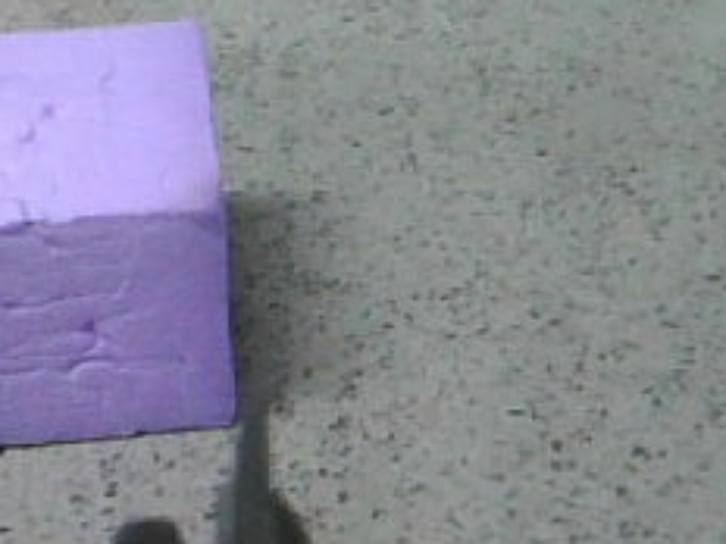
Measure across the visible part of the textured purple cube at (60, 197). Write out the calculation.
Actual span ≈ 8.0 cm
Endpoints: (52, 32), (74, 438)
Span in pixels = sqrt((74 - 52)^2 + (438 - 32)^2) = 407 px
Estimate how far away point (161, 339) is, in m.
0.29
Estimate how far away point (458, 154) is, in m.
0.37
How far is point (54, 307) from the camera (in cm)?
28.1
